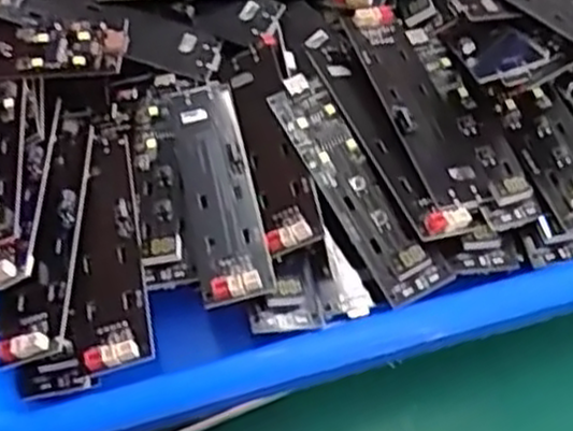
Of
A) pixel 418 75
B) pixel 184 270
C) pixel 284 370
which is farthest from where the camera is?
pixel 418 75

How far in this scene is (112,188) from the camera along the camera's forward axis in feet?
0.97

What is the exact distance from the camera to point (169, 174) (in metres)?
0.29

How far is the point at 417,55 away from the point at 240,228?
99 millimetres

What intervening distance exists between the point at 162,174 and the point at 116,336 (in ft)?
0.21

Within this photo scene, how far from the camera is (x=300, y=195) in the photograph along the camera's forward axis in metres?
0.28

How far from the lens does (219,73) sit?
12.57 inches

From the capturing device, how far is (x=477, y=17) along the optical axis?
308 millimetres

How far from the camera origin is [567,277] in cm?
25.0

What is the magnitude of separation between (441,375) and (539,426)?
36 mm

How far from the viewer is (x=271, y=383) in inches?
9.69

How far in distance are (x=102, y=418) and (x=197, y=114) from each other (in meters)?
0.12

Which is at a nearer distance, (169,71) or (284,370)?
(284,370)

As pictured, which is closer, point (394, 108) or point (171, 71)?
point (394, 108)

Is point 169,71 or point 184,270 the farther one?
point 169,71

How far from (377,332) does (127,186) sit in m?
0.11

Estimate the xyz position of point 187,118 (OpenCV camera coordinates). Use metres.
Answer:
(-0.036, -0.036, 0.305)

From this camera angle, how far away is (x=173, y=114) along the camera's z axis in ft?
1.01

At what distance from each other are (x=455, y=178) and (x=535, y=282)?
0.04m

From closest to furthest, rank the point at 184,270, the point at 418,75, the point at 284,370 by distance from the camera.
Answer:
the point at 284,370
the point at 184,270
the point at 418,75

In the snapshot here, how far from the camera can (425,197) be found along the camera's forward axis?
10.54 inches

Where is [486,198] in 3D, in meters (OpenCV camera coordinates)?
(0.068, -0.006, 0.269)

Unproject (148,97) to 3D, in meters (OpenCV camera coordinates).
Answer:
(-0.053, -0.046, 0.318)
